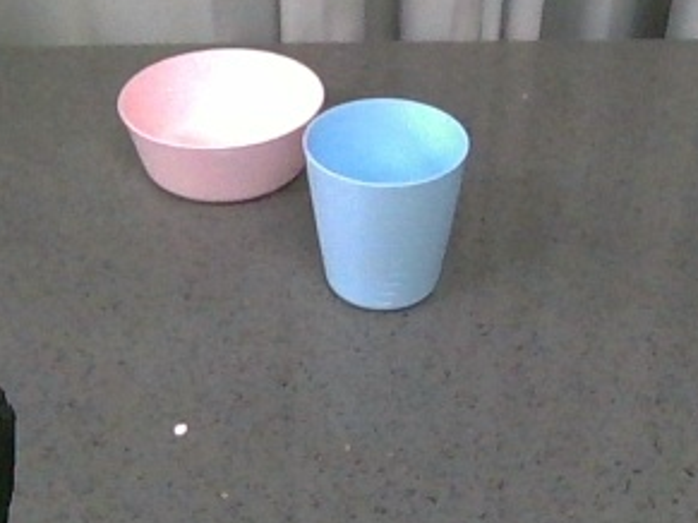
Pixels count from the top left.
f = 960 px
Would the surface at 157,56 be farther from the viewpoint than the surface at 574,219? yep
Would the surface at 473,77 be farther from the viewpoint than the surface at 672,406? yep
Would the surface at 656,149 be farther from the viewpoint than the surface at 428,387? yep
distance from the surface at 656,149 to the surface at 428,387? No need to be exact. ~25 centimeters
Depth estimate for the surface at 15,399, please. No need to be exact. ~42 centimeters
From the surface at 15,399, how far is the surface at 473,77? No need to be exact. ~39 centimeters
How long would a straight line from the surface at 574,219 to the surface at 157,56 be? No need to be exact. ~34 centimeters
